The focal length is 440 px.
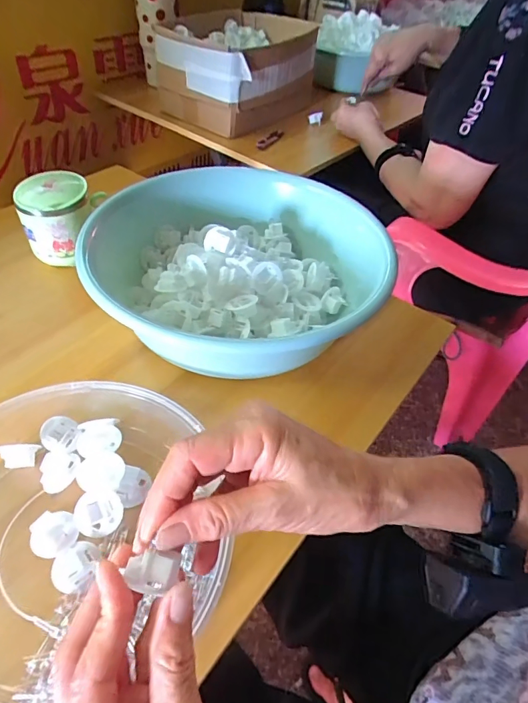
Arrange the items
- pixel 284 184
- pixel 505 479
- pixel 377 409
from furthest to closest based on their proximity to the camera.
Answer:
1. pixel 284 184
2. pixel 377 409
3. pixel 505 479

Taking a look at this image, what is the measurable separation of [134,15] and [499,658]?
115.2 centimetres

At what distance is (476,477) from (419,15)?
150.1 cm

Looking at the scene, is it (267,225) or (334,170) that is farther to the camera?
(334,170)

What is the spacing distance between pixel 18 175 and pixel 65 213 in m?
0.605

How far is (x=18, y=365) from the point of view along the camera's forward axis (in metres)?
0.445

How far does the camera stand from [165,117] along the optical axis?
0.864m

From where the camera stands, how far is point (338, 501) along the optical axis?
0.227 meters

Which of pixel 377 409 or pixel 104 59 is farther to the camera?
pixel 104 59

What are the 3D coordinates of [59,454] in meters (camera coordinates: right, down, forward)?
(-0.162, 0.082, 0.349)

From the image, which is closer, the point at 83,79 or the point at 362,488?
the point at 362,488

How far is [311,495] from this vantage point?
8.75 inches

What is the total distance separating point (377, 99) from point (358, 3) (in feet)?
1.101

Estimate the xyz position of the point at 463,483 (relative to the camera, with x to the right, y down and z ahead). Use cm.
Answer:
(12.2, 8.1, 27.8)

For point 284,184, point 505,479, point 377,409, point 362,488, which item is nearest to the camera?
point 362,488

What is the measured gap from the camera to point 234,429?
0.226 meters

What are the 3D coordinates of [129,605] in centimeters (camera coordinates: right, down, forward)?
(-6.0, 11.2, 19.7)

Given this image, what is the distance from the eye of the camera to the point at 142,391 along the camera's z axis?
14.38 inches

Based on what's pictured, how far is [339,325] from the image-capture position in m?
0.358

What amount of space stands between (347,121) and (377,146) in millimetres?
77

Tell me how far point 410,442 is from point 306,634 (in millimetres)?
642

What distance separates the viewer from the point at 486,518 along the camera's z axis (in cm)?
28.3

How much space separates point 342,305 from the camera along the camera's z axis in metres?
0.481
